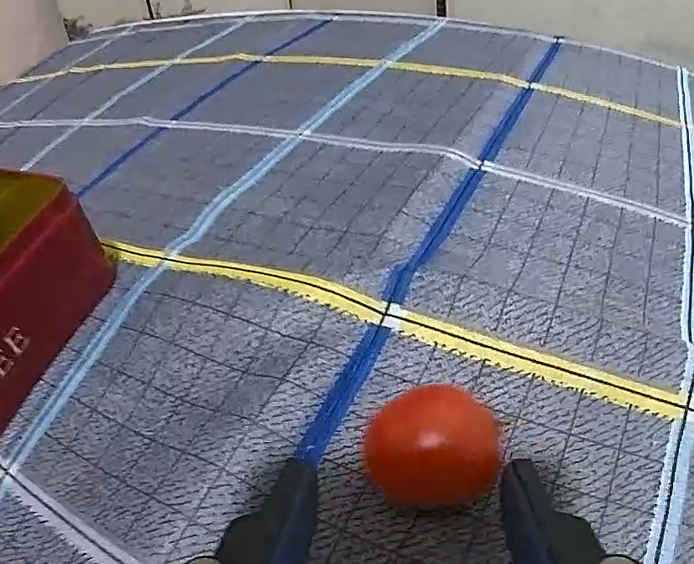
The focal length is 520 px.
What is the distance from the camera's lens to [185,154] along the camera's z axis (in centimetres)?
28.0

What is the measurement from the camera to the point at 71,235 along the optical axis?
18.1 cm

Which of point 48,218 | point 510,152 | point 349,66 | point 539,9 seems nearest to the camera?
point 48,218

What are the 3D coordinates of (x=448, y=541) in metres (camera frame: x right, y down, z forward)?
(0.025, 0.066, 0.118)

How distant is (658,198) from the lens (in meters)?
0.207

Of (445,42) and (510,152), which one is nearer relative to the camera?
(510,152)

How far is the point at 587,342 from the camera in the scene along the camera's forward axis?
155 millimetres

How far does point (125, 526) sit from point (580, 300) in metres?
0.168

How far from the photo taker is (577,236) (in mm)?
194

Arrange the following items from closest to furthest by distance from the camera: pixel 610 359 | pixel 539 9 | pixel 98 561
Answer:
pixel 98 561, pixel 610 359, pixel 539 9

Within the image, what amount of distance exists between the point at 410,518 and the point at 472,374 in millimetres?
50

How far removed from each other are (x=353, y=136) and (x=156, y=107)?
0.169m

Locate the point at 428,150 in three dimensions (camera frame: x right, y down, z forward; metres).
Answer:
(0.039, -0.066, 0.247)

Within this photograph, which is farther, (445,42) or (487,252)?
(445,42)

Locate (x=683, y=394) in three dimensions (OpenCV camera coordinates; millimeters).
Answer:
(106, 34, 134)

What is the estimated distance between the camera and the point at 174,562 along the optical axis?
0.396 feet

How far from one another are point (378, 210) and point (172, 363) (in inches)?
4.10

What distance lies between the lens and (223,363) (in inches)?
6.65

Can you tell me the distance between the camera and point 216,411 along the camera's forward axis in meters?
0.155

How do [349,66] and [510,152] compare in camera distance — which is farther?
[349,66]

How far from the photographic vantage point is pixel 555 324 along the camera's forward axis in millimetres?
162

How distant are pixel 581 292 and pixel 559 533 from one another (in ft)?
0.366

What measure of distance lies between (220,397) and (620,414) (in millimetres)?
126
